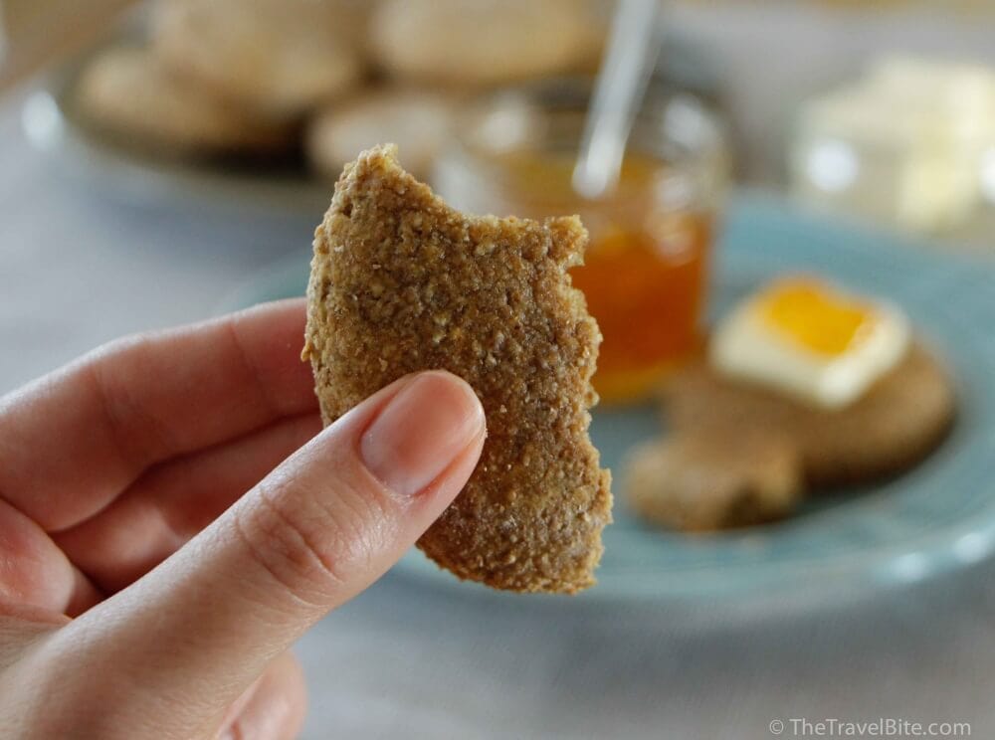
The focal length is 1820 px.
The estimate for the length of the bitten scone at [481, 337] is 6.8 centimetres.
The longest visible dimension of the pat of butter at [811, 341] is 4.3 centimetres.
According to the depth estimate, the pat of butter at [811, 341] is 39.5 centimetres from the camera.
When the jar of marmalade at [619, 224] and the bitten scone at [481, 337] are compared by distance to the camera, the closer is the bitten scone.
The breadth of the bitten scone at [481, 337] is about 3.9 centimetres.
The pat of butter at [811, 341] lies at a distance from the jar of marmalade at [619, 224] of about 5.0 centimetres.
